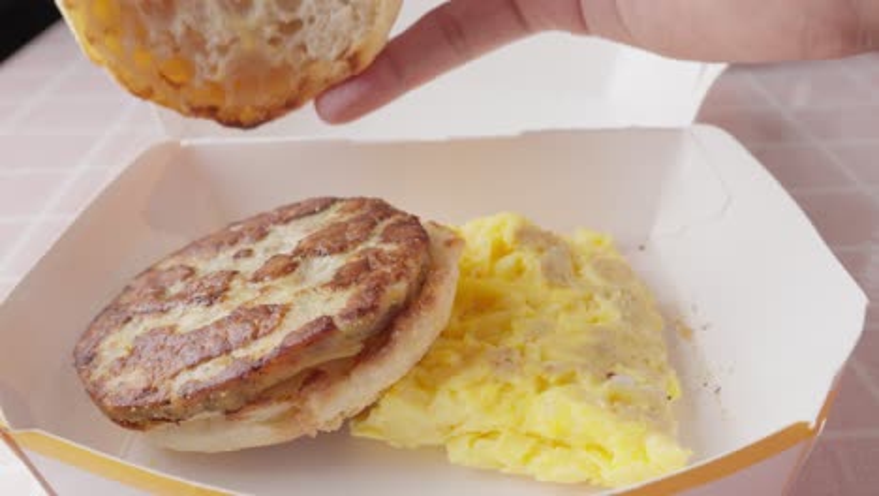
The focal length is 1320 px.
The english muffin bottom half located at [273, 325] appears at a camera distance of 31 centimeters.
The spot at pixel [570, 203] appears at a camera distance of 42 centimeters.
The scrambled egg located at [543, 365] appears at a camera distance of 33 centimeters.
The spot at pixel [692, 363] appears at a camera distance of 36 centimeters.
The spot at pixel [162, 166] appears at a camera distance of 41 centimeters.
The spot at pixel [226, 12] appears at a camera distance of 32 centimeters.
